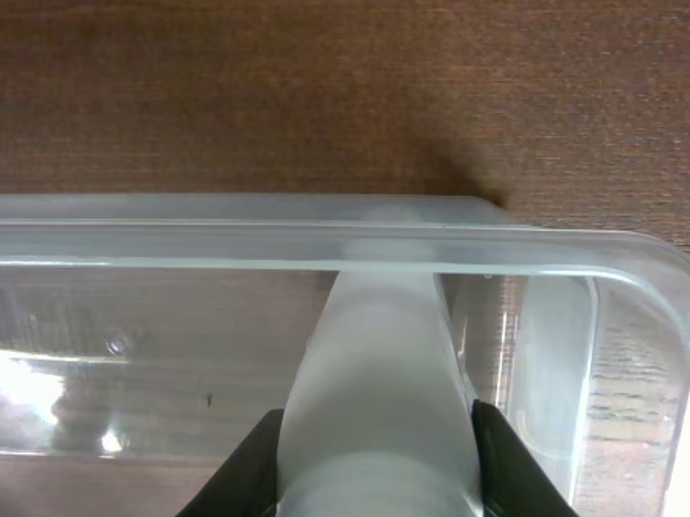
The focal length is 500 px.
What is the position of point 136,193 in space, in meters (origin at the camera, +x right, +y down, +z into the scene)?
(-0.076, -0.024, 0.182)

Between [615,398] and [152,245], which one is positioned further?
[615,398]

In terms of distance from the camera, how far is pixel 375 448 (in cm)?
7.4

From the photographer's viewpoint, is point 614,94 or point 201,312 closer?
point 614,94

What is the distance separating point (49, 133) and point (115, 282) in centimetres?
5.8

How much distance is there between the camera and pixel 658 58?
0.154 metres

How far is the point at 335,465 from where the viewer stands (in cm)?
7.4

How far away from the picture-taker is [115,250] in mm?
93

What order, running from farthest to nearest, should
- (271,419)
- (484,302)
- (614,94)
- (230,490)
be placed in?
1. (484,302)
2. (614,94)
3. (271,419)
4. (230,490)

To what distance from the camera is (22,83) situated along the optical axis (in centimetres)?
17.4

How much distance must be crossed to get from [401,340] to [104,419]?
16.9 centimetres

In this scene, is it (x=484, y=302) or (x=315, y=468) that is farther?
(x=484, y=302)

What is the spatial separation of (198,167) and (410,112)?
0.077 m

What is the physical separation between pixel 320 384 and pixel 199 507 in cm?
3.3

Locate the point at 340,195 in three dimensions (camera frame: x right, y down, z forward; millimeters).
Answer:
(-1, -22, 175)

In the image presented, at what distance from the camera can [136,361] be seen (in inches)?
7.98

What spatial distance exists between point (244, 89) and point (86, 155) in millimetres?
63

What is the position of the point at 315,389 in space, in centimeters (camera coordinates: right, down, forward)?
(-0.5, 2.3, 9.0)

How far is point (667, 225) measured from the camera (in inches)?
6.65

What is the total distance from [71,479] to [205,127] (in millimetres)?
171

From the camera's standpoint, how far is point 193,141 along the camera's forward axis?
6.86 inches

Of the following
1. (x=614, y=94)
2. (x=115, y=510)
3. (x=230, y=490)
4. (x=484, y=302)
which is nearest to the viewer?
(x=230, y=490)

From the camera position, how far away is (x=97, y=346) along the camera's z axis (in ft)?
0.663
